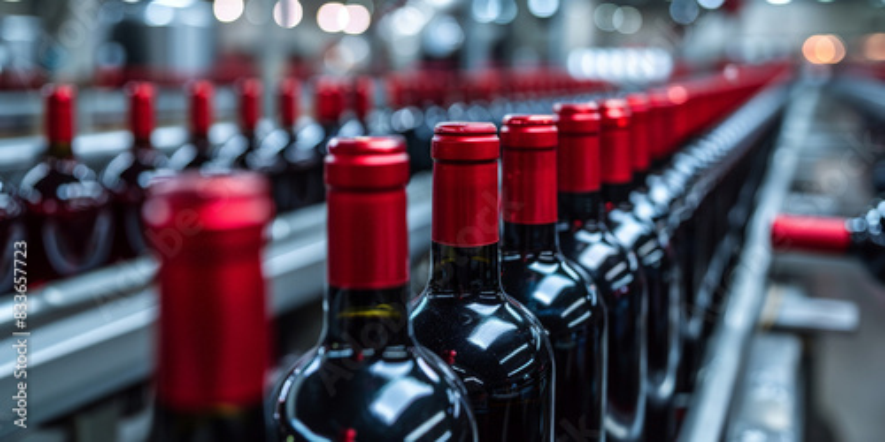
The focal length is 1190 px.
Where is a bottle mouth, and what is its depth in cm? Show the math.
Location: (367, 163)
Endpoints: (326, 165), (407, 161)
Span in pixels = √((407 - 326)² + (165 - 161)²) = 81 px
Real span ≈ 3.6 cm
Distance from the camera = focal length × real span / span in pixels = 1190 × 3.6 / 81 = 52.9 cm
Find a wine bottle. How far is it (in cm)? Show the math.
Location: (64, 202)
Endpoints: (59, 85), (68, 274)
Span in pixels = √((68 - 59)² + (274 - 85)²) = 189 px
Real span ≈ 17.1 cm
Distance from the camera = focal length × real span / span in pixels = 1190 × 17.1 / 189 = 107.7 cm
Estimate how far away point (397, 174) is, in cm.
53.8
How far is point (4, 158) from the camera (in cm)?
134.4
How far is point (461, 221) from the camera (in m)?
0.641
